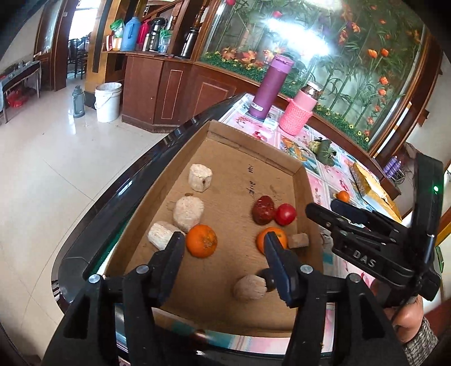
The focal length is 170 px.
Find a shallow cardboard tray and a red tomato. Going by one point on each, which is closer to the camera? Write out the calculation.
Shallow cardboard tray: at (242, 146), depth ≈ 32.7 cm
Red tomato: at (285, 214), depth ≈ 22.3 cm
Depths: 22.3 < 32.7
Answer: red tomato
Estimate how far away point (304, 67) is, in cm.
102.0
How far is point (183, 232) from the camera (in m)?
0.163
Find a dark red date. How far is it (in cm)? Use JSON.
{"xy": [262, 210], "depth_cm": 21.2}
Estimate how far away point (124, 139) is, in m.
1.326
